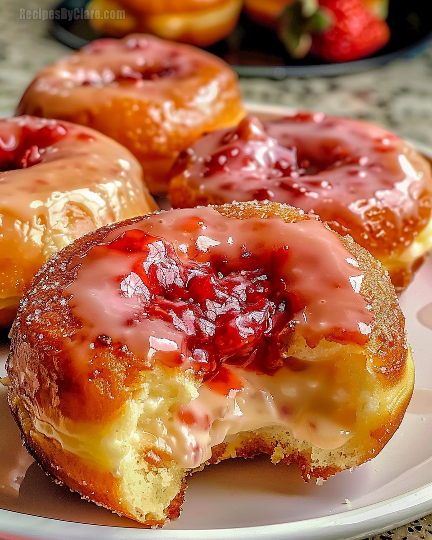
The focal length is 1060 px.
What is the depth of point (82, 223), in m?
0.309
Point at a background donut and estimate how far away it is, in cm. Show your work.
Location: (139, 97)
Edges: (29, 86), (243, 108)
Size in the image = √((243 - 29)² + (108 - 86)²) = 215 px
True size ≈ 7.9 cm
Distance = focal length × true size / size in the image = 1060 × 7.9 / 215 = 38.9 cm
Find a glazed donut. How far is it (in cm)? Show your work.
Location: (204, 353)
Edges: (10, 383), (402, 324)
Size in the image = √((402 - 10)² + (383 - 324)²) = 396 px
True size ≈ 9.6 cm
Distance = focal length × true size / size in the image = 1060 × 9.6 / 396 = 25.7 cm
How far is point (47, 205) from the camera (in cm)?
30.3
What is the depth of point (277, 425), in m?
0.264
